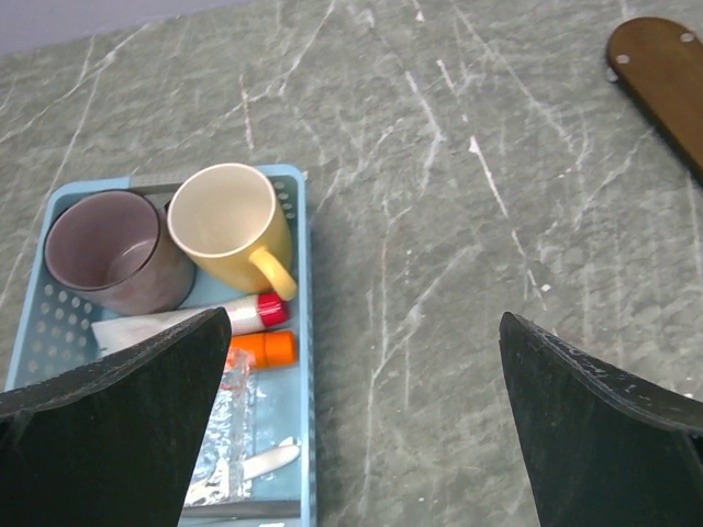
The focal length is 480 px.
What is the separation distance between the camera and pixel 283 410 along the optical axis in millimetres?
398

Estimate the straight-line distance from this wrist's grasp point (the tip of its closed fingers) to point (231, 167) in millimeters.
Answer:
259

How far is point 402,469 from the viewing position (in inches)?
14.64

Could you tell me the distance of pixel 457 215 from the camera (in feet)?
1.49

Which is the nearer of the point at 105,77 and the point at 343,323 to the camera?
the point at 343,323

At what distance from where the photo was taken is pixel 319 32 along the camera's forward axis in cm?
56.3

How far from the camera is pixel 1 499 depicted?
65mm

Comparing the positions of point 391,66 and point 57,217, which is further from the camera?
point 391,66

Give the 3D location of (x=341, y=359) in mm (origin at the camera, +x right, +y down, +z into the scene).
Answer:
(-8, 83, 410)

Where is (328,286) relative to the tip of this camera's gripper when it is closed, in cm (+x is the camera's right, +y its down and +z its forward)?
(-2.4, 0.2, 28.9)

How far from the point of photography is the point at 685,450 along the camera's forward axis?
5.6cm

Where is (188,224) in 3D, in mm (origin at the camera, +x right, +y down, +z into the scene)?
(-120, -29, 360)

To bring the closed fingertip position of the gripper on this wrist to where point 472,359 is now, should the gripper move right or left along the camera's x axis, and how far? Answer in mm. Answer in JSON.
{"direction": "right", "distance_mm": 100}

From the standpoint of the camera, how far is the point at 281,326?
1.397 ft

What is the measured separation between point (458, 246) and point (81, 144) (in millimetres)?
416

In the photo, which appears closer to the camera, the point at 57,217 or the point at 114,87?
the point at 57,217

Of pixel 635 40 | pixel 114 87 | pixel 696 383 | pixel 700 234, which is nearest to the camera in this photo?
pixel 696 383

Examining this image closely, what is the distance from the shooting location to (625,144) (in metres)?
0.47

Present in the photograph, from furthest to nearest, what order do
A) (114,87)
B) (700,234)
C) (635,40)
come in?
(114,87), (635,40), (700,234)

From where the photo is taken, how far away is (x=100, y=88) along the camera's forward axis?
55.7cm

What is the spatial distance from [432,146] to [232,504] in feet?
1.23

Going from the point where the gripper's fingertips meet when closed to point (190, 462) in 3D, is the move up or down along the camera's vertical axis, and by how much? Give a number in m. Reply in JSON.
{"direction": "down", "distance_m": 0.033}

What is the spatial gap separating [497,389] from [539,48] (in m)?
0.39

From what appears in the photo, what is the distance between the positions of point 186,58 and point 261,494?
0.48 m

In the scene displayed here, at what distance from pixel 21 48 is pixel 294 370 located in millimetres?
527

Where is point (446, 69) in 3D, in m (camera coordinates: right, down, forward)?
(0.107, -0.217, 0.525)

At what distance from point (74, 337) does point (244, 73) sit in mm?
331
